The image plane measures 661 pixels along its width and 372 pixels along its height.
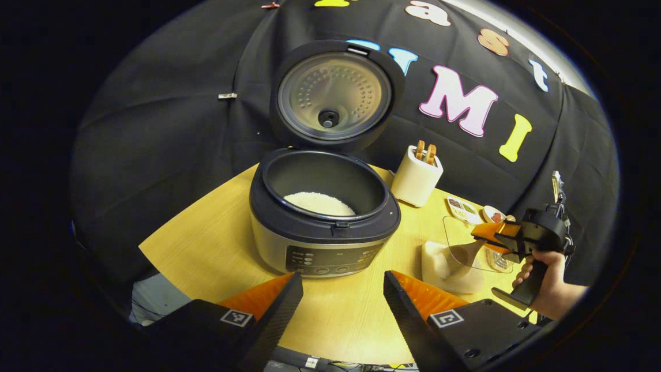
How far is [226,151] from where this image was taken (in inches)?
32.39

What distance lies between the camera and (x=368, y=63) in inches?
9.00

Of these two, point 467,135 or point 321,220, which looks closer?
point 321,220

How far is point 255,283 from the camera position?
0.233m

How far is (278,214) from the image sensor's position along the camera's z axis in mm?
206

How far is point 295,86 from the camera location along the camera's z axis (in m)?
0.267

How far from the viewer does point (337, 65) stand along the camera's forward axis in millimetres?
239

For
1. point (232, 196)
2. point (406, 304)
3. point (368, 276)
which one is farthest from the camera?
point (232, 196)

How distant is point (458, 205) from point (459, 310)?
0.694 metres

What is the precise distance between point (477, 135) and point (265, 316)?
37.18 inches

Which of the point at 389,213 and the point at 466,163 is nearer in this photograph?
the point at 389,213

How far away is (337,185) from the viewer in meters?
0.391

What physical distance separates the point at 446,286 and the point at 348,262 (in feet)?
0.758

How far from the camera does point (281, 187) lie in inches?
13.11

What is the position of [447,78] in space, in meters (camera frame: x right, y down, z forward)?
(0.486, -0.533, 0.539)

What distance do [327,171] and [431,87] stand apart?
0.643 metres

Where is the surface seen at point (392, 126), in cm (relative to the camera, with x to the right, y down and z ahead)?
(25.5, -28.5, 70.3)
